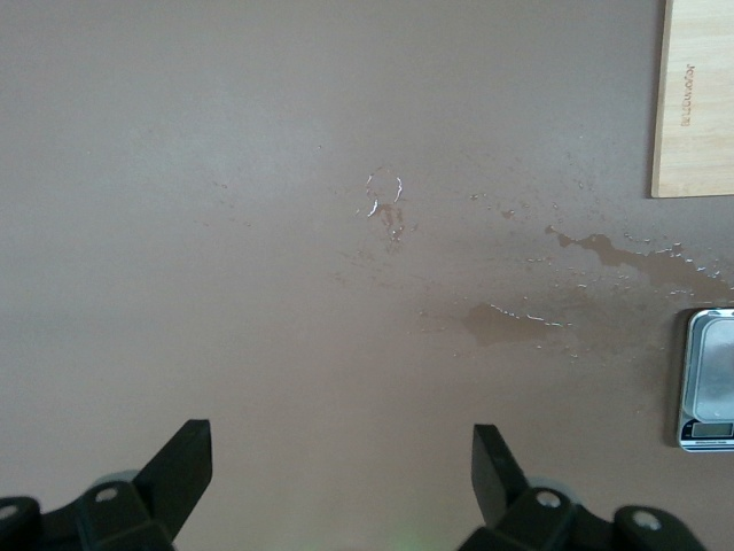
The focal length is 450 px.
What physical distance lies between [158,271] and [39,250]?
16.3cm

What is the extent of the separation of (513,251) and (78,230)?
1.890 ft

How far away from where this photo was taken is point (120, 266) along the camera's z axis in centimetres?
59.6

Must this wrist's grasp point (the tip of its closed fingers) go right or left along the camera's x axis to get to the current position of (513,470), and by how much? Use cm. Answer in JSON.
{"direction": "right", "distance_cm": 4.9}

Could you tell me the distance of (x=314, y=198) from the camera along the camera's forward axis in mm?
573

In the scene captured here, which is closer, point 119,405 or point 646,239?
point 646,239

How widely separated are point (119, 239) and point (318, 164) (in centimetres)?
28.4

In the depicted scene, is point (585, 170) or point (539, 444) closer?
point (585, 170)

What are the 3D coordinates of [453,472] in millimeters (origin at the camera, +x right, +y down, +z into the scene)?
(121, 280, 646)

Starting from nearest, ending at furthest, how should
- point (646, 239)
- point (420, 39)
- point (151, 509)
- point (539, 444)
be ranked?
point (151, 509) < point (420, 39) < point (646, 239) < point (539, 444)

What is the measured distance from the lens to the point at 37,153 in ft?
1.861

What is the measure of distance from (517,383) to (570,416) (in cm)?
9.2

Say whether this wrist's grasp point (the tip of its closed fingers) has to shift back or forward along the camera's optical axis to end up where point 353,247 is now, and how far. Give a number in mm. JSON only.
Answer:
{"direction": "forward", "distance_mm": 421}

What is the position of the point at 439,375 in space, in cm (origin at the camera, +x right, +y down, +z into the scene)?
(9.6, 13.3, 61.8)

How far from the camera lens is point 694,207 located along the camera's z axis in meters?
0.564

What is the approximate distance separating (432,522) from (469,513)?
0.057 metres

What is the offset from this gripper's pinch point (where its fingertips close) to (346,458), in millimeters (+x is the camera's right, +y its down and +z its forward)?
(-24, 197, 481)

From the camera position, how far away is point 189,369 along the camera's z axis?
0.623 m

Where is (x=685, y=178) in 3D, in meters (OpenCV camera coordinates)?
(0.393, -0.127, 0.550)

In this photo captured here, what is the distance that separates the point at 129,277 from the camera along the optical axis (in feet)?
1.964

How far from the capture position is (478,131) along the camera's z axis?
0.552 metres

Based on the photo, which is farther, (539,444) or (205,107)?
(539,444)

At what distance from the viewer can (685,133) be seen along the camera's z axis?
21.18 inches

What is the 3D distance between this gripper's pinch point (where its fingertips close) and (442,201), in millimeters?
450

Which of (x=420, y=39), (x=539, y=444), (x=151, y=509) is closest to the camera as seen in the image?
(x=151, y=509)

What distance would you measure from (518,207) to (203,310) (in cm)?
44.2

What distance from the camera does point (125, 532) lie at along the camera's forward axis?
9.0cm
